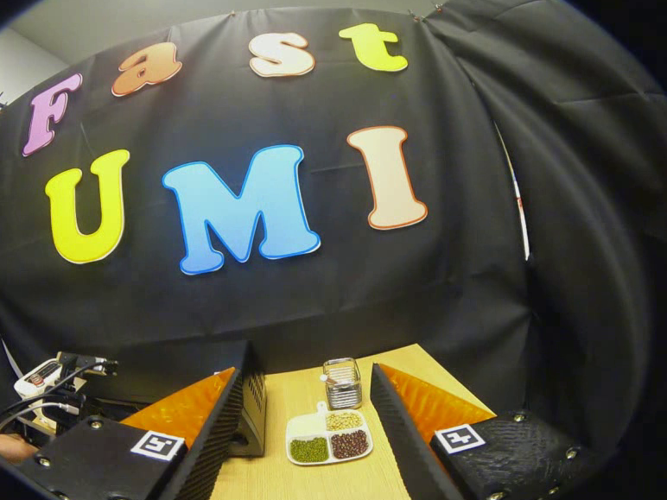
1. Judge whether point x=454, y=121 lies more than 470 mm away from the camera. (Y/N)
Y
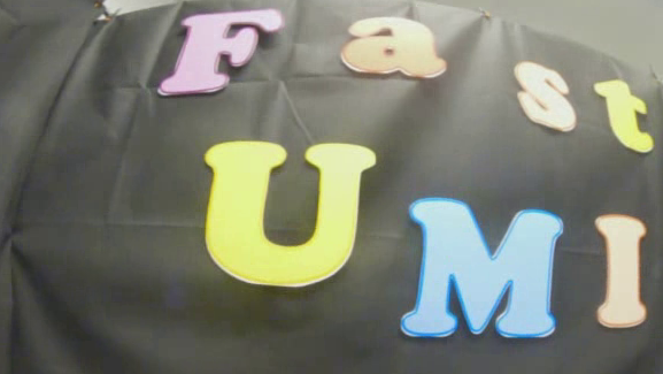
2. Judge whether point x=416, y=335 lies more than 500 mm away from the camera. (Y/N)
Y
